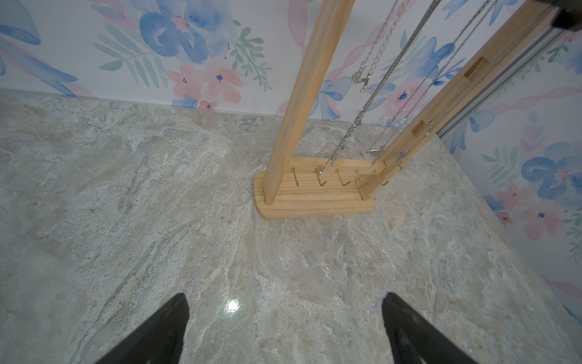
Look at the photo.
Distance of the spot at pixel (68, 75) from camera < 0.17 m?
No.

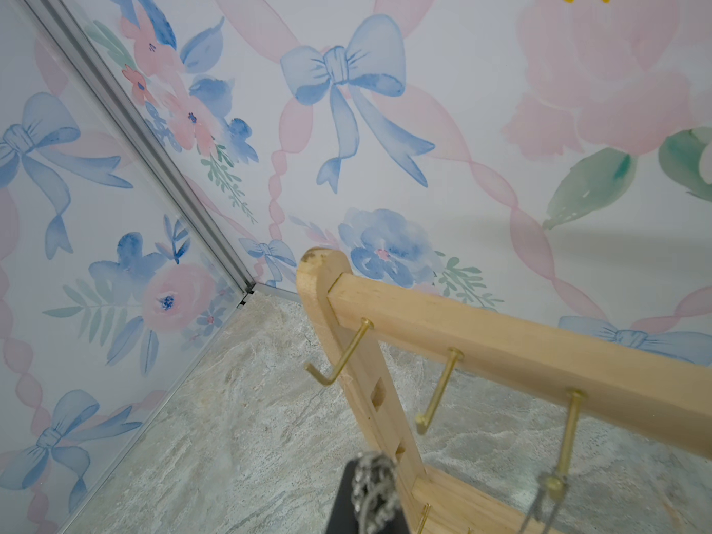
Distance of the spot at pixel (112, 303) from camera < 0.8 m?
Yes.

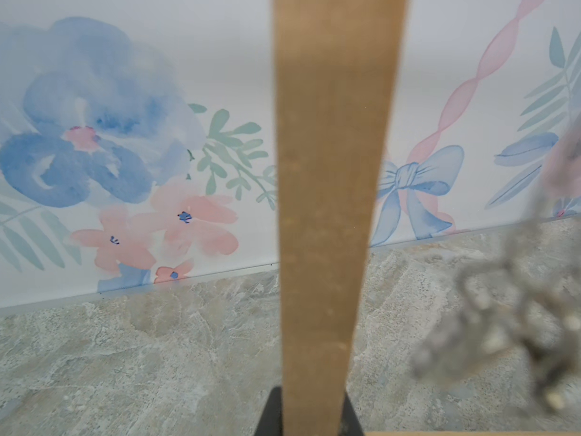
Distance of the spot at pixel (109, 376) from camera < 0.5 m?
Yes.

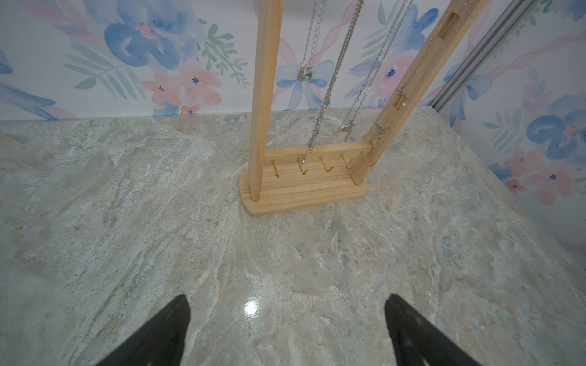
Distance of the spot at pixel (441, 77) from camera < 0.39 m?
No.

